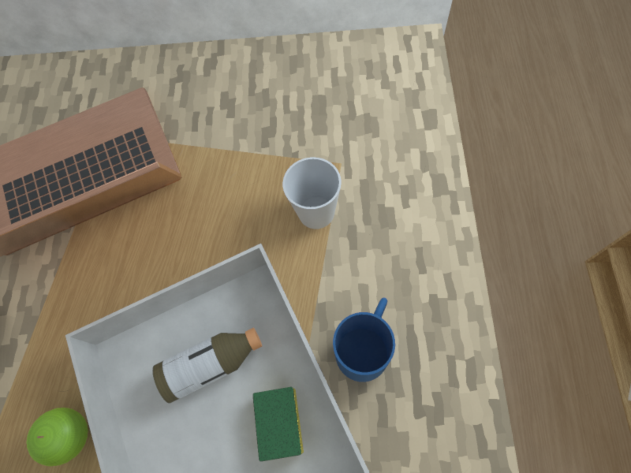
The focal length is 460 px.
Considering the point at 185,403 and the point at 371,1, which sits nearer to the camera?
the point at 185,403

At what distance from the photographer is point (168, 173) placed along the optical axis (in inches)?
27.49

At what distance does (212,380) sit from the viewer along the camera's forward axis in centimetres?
64.8

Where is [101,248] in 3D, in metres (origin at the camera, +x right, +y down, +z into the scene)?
(-0.359, 0.020, 0.777)

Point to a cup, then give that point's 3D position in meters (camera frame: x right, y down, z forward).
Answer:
(313, 191), at (-0.003, -0.075, 0.767)

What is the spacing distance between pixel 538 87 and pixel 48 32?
1.703 metres

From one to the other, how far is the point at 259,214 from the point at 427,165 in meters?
0.298

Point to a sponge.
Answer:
(277,424)

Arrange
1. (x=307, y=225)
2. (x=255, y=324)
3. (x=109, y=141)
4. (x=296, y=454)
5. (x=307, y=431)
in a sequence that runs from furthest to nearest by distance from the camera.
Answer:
(x=109, y=141)
(x=307, y=225)
(x=255, y=324)
(x=307, y=431)
(x=296, y=454)

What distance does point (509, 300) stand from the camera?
1538 millimetres

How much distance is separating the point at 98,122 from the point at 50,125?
0.092 m

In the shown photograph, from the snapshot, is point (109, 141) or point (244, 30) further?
point (244, 30)

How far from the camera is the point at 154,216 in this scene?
79.3cm

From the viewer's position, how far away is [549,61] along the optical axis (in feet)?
6.197

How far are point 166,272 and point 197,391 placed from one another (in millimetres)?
197

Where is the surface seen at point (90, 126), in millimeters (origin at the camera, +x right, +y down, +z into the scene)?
(-417, -204, 859)

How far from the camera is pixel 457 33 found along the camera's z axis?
6.478 ft

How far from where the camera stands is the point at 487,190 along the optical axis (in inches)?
66.64

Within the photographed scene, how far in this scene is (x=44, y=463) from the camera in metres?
0.611
